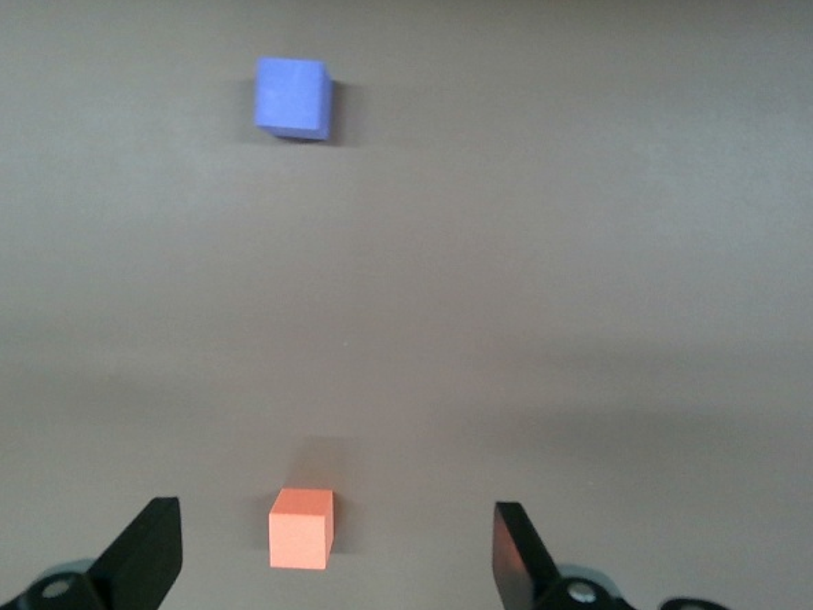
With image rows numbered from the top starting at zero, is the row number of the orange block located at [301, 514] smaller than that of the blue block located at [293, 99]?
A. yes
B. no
B.
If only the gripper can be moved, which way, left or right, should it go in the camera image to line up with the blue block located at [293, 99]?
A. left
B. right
A.
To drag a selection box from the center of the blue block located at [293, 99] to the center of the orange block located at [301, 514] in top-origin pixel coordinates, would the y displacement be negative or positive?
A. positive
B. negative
A.
